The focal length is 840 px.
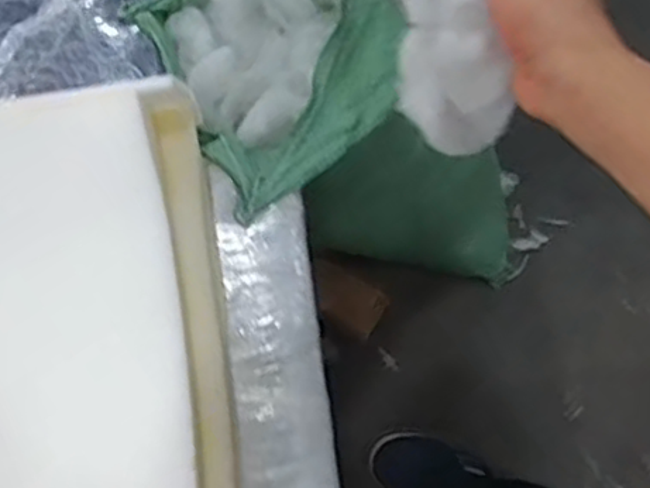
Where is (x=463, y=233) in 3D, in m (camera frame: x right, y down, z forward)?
(0.199, -0.016, 1.234)

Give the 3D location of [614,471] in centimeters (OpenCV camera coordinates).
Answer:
(44.0, 34.8, 131.5)

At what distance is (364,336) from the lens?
4.296ft

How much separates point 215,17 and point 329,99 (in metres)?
0.133

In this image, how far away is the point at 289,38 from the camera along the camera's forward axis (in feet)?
2.578

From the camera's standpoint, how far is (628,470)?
51.77 inches

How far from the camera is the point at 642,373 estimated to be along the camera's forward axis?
134.1 centimetres

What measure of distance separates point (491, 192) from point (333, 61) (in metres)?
0.547

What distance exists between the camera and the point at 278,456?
701mm

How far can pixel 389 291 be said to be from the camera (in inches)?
51.86

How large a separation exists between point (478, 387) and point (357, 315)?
9.03 inches

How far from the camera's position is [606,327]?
53.32 inches

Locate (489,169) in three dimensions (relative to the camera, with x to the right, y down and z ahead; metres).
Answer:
(0.230, -0.105, 1.193)

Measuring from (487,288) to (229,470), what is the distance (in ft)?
2.604

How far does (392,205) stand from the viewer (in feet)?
3.190

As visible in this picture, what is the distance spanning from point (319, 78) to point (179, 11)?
0.146 m

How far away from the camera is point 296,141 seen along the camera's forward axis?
751mm
